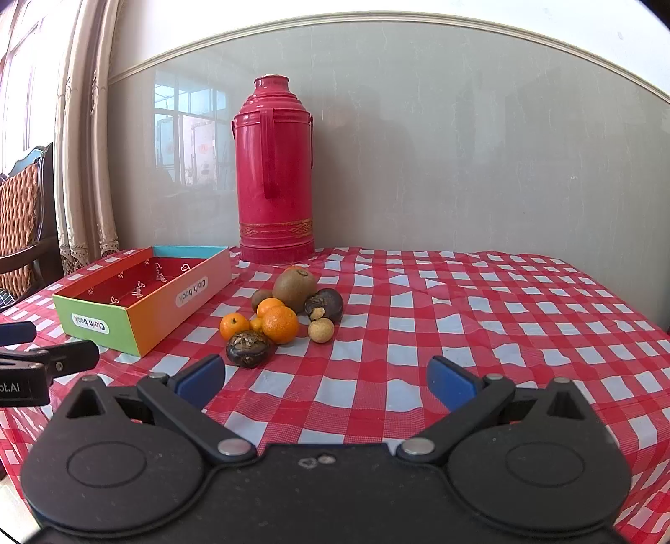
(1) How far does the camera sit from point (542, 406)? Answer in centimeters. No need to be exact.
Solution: 6 centimeters
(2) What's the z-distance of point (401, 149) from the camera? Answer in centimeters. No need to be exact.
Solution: 59 centimeters
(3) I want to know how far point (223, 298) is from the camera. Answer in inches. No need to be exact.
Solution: 17 inches
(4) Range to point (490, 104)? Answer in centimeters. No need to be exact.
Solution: 51 centimeters
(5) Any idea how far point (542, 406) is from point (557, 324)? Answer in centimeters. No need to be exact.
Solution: 34 centimeters
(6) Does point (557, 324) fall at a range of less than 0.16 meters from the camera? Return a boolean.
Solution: false
